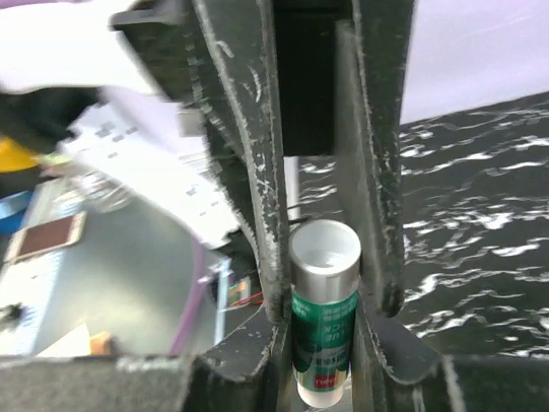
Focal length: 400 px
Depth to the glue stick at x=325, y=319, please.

4.1 inches or so.

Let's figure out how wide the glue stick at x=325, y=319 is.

I'd put it at 0.7 inches.

